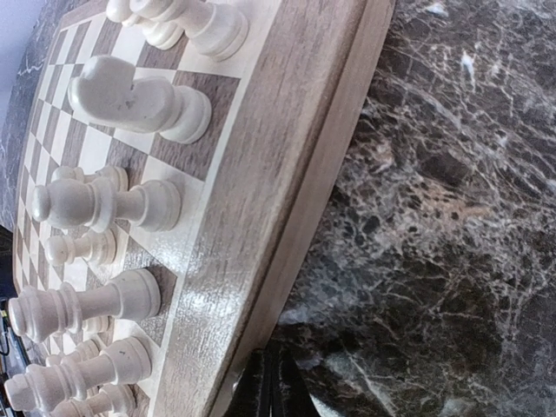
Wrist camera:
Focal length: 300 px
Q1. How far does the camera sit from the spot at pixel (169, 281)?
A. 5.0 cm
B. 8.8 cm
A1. B.

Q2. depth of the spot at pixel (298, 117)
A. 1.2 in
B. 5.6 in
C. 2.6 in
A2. C.

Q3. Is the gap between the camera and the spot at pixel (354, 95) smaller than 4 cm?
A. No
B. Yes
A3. A.

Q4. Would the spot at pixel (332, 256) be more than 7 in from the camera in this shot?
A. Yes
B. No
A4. B.

